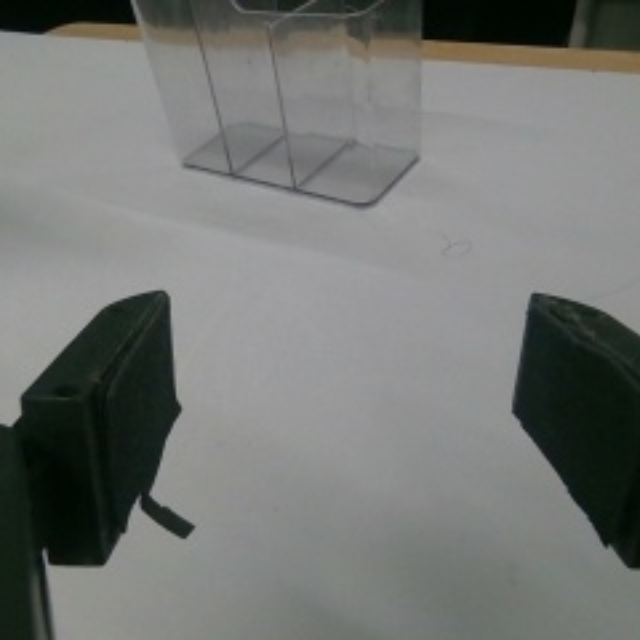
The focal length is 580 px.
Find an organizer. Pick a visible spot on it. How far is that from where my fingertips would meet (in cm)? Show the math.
Where the fingertips would meet: pixel (346, 353), depth ≈ 11.2 cm
Organizer: pixel (286, 76), depth ≈ 24.8 cm
Forward = object depth − fingertip depth = 24.8 − 11.2 = 13.6 cm
Right of the fingertips ≈ -1.5 cm
Down from the fingertips ≈ -11.1 cm
Straight-line distance = √(forward² + right² + down²) = √(13.6² + (-1.5)² + (-11.1)²) = 17.6 cm
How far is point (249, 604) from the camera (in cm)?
15.0
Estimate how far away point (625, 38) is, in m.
1.40
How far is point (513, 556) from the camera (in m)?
0.15
